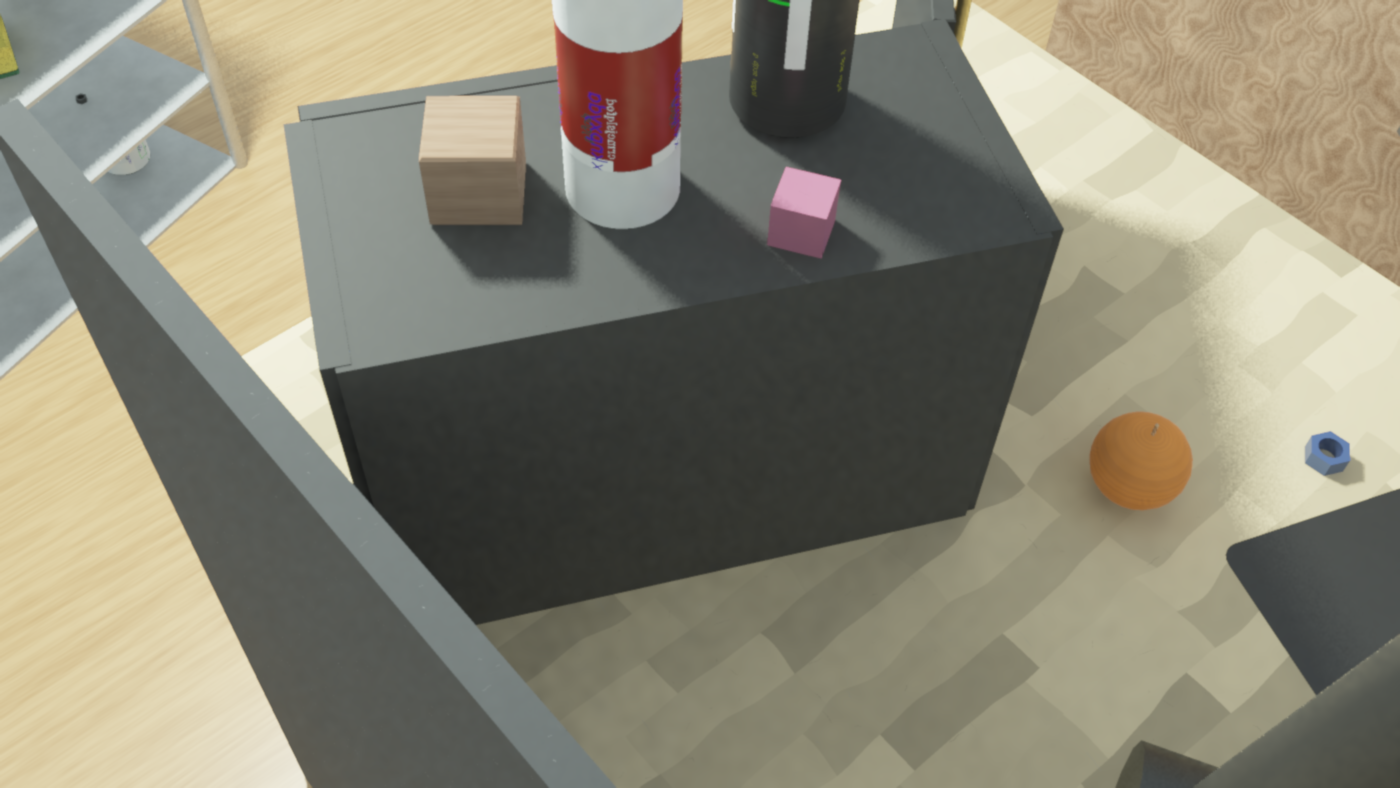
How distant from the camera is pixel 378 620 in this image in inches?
26.60

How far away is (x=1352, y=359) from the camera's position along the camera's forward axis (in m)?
1.062

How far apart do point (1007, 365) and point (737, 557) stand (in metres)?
0.215

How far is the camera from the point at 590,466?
0.812 metres

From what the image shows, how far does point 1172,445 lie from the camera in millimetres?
940

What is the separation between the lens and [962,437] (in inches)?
35.15

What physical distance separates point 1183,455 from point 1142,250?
0.234 metres

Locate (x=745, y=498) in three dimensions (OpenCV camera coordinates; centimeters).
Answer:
(2.7, 6.3, 88.2)

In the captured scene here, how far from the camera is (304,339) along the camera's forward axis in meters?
1.050

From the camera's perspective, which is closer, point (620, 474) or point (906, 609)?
point (620, 474)

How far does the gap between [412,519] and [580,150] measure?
0.229 meters

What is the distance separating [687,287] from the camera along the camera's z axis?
732 mm

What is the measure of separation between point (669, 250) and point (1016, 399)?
1.245 feet

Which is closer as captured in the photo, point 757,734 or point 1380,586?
point 757,734

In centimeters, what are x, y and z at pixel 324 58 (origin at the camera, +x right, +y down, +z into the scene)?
(-56.0, -50.1, 219.6)

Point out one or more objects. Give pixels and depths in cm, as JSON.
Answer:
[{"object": "nut", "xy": [1331, 446], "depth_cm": 100.7}, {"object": "cube", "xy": [473, 160], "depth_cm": 71.7}]

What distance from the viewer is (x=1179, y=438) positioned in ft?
3.106

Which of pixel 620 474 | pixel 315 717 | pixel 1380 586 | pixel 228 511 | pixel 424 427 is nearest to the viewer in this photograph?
pixel 424 427
